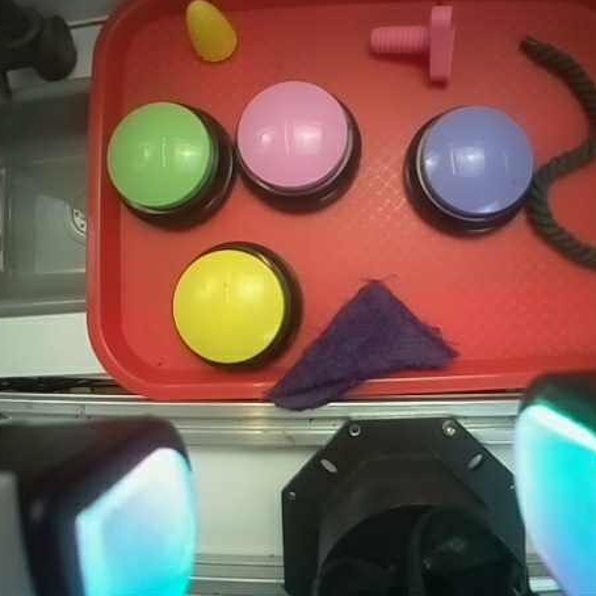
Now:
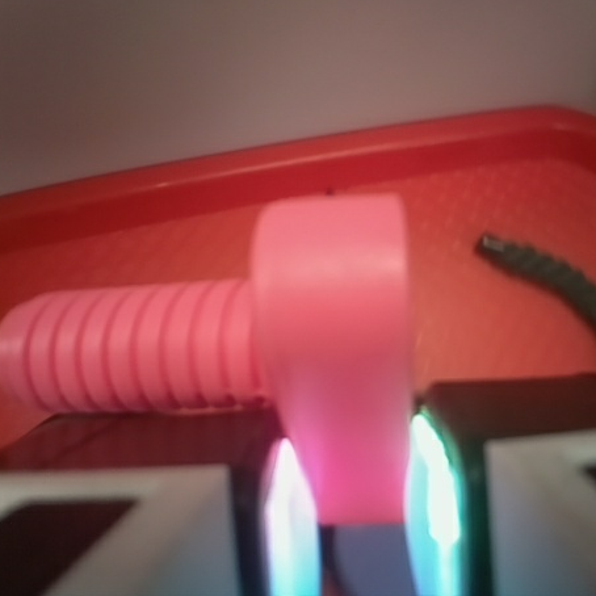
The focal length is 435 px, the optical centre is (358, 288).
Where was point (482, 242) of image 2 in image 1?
[523, 40]
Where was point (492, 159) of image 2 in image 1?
out of view
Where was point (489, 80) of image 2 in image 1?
out of view
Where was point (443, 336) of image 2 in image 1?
[491, 90]
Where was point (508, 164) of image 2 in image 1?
[549, 2]
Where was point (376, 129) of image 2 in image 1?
out of view
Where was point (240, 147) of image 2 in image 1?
out of view
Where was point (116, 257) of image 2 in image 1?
[313, 22]
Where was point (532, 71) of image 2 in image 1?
out of view
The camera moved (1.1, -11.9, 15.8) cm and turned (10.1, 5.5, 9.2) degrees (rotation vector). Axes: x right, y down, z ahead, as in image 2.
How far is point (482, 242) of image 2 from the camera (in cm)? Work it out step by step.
Match in image 1: (523, 40)
Lens distortion: too large to triangulate
Estimated depth ≈ 18.2 cm
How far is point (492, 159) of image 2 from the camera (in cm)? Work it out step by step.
Match in image 1: out of view, so can't triangulate
Estimated depth ≈ 19.7 cm
